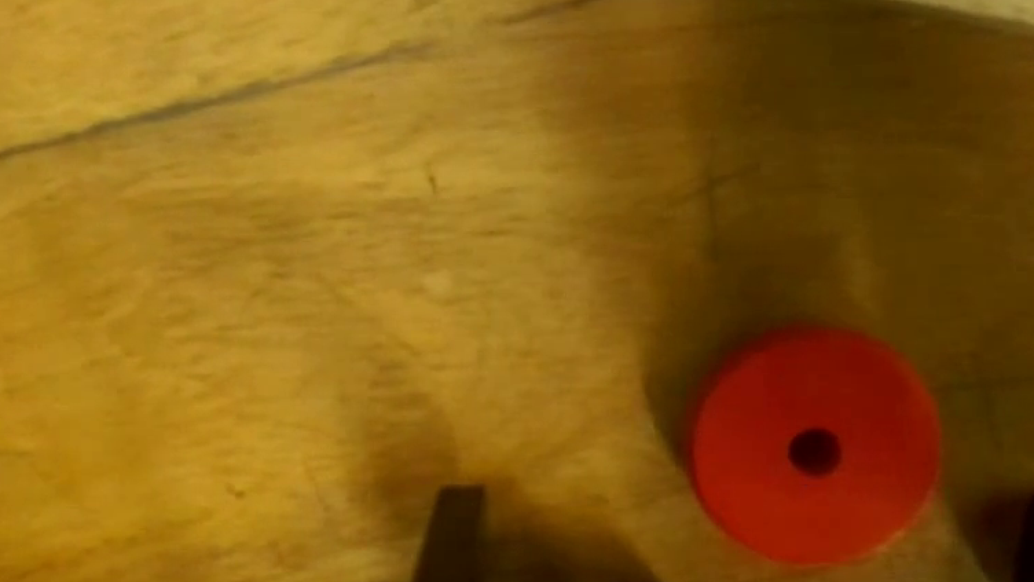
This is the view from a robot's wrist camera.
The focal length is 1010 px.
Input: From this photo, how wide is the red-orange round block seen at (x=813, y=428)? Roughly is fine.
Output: The red-orange round block seen at (x=813, y=428): about 0.04m.
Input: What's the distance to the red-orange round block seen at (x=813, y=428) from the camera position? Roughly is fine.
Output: I'd estimate 0.15m.
